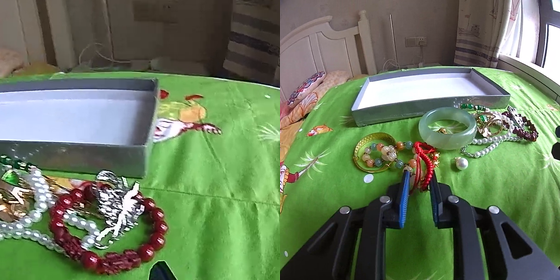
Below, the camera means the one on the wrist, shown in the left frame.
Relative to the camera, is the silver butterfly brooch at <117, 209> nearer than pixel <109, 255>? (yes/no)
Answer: no
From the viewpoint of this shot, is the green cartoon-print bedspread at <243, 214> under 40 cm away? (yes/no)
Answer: yes
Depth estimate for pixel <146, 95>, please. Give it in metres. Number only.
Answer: 0.373
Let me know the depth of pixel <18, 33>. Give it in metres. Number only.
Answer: 1.093
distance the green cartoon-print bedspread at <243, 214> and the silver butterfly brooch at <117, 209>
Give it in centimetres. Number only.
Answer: 9.8
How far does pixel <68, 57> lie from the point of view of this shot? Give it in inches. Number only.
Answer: 44.4
